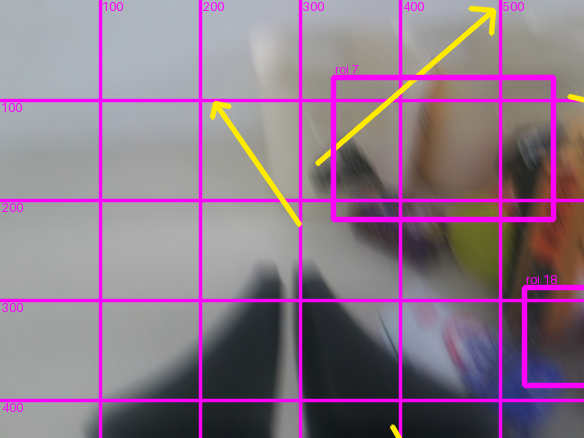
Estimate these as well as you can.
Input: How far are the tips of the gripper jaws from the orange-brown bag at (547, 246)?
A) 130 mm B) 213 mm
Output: B
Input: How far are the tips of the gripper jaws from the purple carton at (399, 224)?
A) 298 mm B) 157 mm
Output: A
